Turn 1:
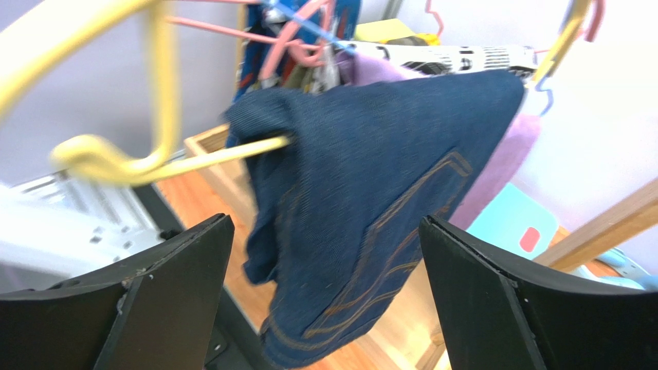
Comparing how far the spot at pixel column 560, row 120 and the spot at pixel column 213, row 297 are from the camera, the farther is the spot at pixel column 560, row 120.
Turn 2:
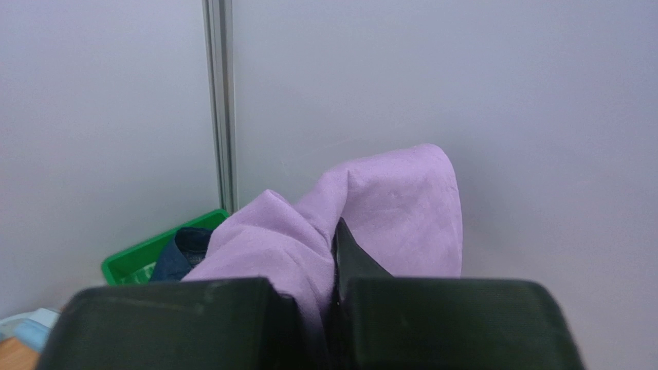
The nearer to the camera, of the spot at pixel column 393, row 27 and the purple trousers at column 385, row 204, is the purple trousers at column 385, row 204.
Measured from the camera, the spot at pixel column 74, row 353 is 3 centimeters away.
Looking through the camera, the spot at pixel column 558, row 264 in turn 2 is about 26 centimeters away.
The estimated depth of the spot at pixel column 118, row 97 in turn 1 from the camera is 54 centimeters.
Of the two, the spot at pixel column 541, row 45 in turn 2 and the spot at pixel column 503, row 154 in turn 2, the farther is the spot at pixel column 503, row 154 in turn 2.
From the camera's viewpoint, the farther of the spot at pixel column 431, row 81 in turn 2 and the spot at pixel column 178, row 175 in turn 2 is the spot at pixel column 178, row 175 in turn 2.
